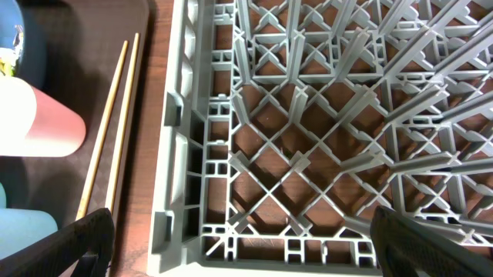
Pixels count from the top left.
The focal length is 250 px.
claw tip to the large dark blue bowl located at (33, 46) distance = 34.9 centimetres
